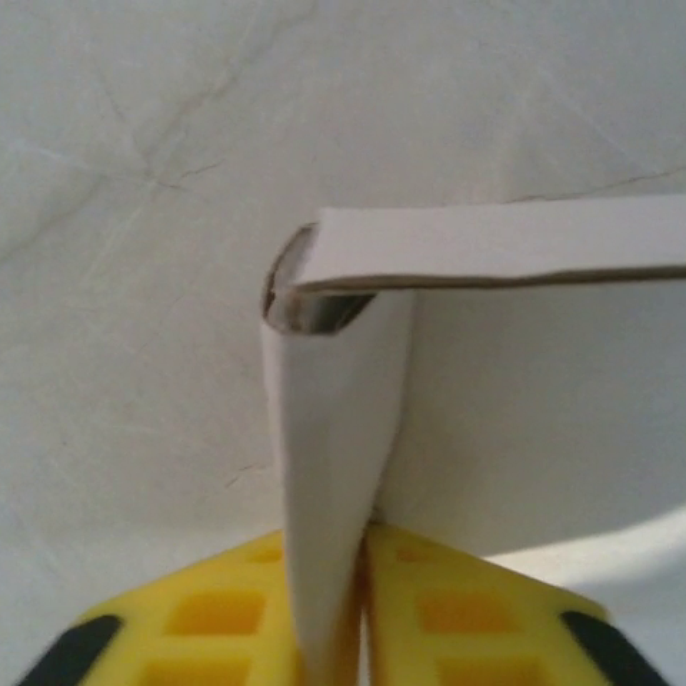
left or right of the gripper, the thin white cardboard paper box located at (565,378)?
right
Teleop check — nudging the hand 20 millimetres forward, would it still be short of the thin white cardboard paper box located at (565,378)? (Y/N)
Y
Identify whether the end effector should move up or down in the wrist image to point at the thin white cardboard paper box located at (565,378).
up
